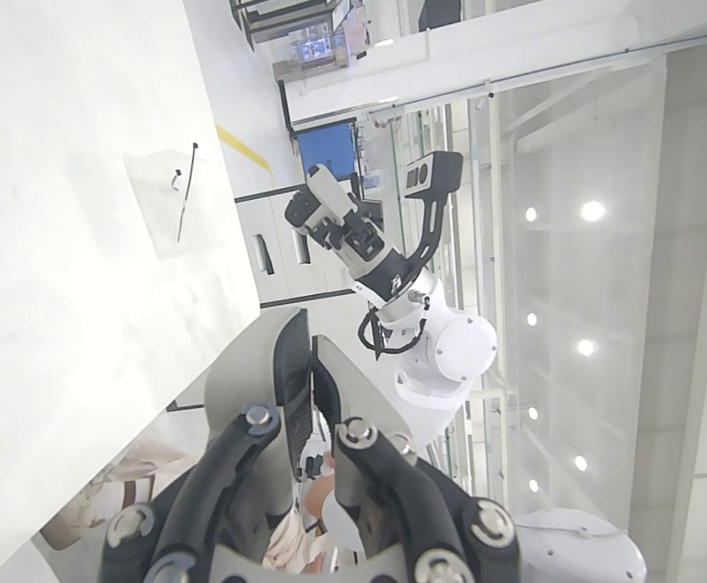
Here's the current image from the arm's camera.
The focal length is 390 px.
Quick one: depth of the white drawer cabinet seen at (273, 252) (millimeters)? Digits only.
1222
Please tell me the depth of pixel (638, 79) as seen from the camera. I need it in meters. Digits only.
3.269
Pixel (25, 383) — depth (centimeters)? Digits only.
17.3
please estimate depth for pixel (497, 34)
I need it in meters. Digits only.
3.550
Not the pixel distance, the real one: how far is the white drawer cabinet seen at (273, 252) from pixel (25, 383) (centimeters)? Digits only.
106.7
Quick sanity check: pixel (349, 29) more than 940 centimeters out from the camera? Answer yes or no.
no
